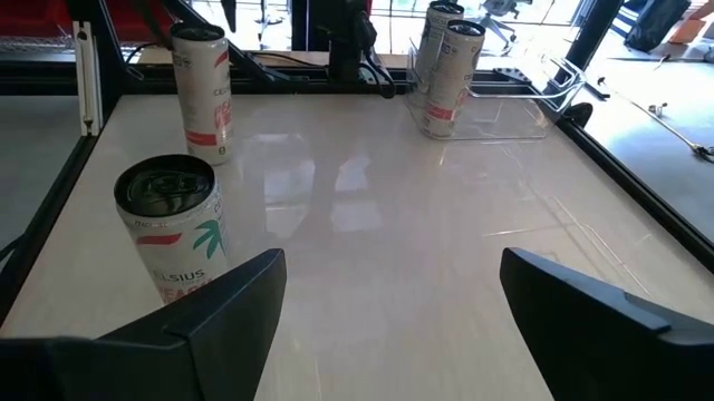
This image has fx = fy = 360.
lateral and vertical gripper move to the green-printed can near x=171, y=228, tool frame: left 12 cm; down 3 cm
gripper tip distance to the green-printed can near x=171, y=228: 15 cm
